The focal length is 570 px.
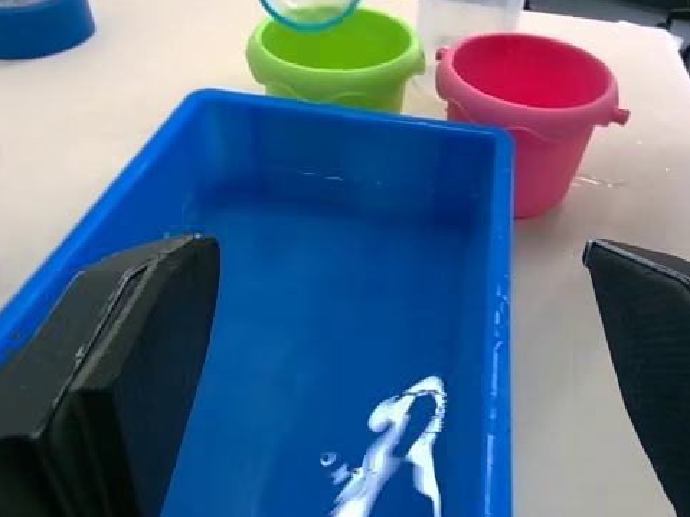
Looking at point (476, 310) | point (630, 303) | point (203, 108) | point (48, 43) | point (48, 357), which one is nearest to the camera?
point (48, 357)

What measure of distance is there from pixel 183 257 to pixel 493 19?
0.44 m

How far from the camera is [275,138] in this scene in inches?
13.44

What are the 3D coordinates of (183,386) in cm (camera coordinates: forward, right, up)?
(8.0, -2.2, -1.7)

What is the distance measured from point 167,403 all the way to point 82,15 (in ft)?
1.96

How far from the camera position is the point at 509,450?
18.0 centimetres

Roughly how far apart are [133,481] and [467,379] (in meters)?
0.18

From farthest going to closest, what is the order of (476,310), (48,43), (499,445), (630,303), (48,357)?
(48,43)
(476,310)
(499,445)
(630,303)
(48,357)

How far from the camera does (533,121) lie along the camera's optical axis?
309 mm

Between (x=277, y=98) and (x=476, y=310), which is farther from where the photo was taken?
(x=277, y=98)

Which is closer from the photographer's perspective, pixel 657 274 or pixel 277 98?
pixel 657 274

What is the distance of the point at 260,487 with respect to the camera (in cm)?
23.2

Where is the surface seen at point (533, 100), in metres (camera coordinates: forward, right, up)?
(0.403, 0.137, 0.116)

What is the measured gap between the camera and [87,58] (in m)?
0.54

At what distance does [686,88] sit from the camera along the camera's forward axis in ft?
1.69

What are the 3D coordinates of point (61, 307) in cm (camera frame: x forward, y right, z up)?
(6.7, -3.2, -0.5)

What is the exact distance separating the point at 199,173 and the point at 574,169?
0.761 ft

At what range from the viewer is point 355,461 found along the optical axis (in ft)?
0.78

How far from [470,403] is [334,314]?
0.10 metres

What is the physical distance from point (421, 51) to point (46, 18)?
0.38 meters

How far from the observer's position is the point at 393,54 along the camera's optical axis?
38.6cm

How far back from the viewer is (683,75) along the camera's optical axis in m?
0.54

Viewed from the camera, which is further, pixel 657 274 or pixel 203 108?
pixel 203 108
